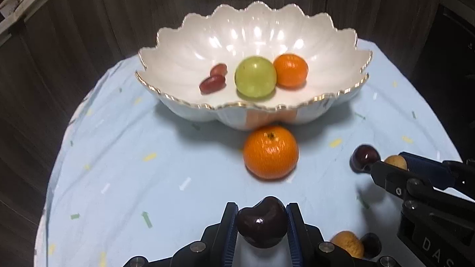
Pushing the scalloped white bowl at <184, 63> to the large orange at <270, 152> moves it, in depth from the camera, closer
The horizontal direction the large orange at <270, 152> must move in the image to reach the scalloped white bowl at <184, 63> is left.
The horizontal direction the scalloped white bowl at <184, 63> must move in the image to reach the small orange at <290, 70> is right.
